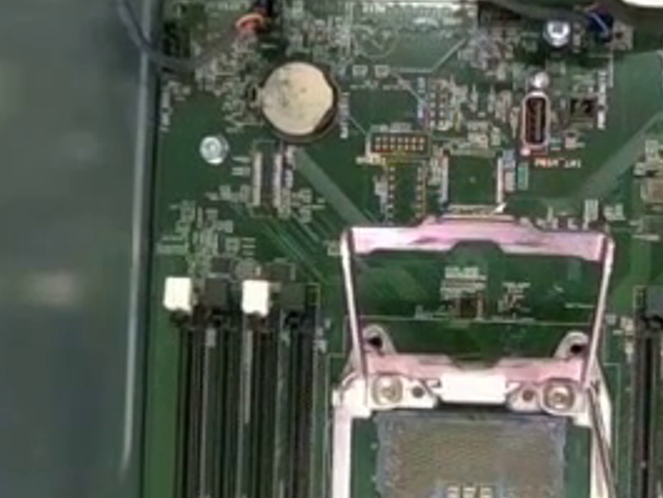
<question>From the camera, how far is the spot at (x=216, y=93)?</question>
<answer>~282mm</answer>
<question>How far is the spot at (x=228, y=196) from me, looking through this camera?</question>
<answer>~281mm</answer>
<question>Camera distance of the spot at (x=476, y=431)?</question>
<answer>~266mm</answer>
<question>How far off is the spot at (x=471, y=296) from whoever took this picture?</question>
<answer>~270mm</answer>
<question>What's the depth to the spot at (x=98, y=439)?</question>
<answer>~258mm</answer>
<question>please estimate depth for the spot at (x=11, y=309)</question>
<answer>~208mm</answer>
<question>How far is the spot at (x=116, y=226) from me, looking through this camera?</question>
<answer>~265mm</answer>
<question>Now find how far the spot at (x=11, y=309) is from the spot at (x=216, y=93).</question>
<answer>~98mm</answer>
